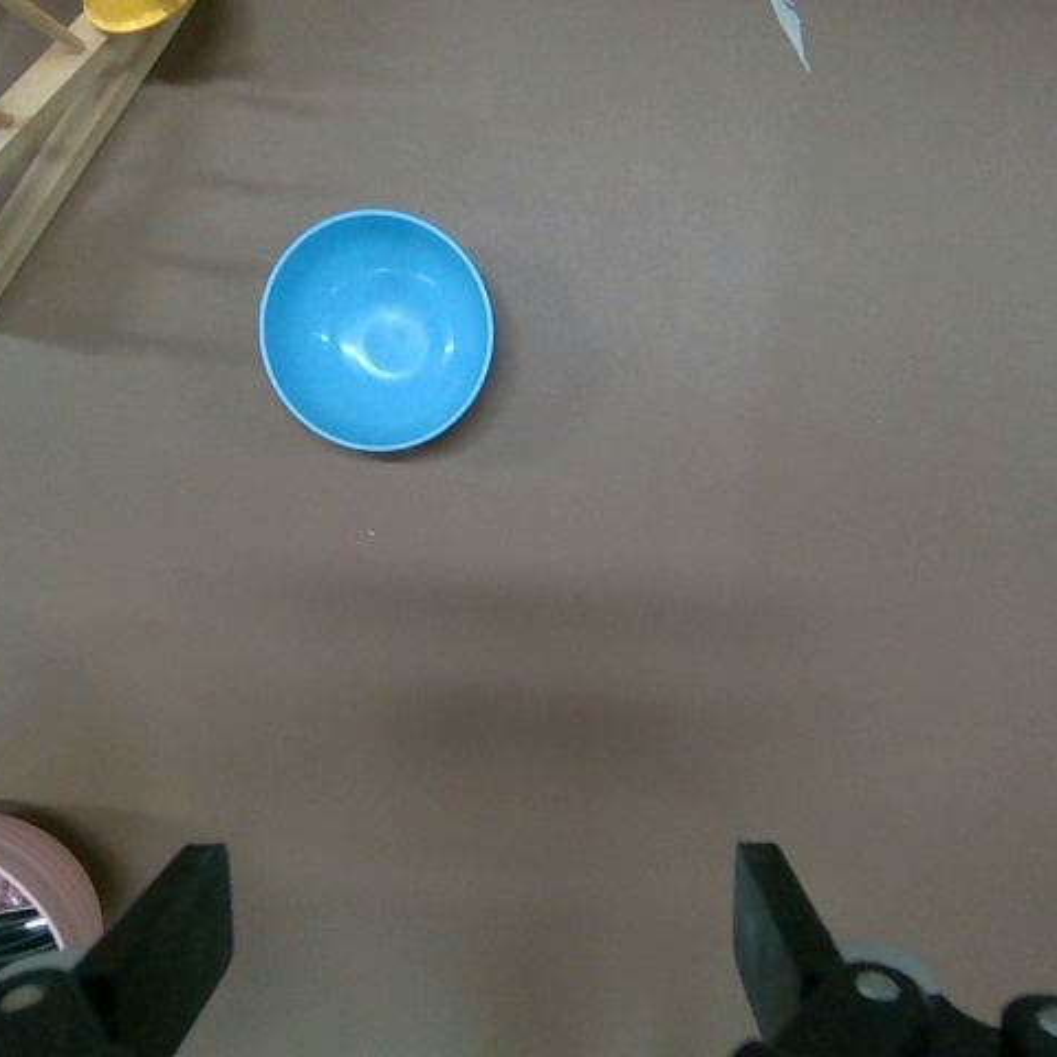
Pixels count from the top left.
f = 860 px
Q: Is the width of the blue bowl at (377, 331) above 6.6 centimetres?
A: yep
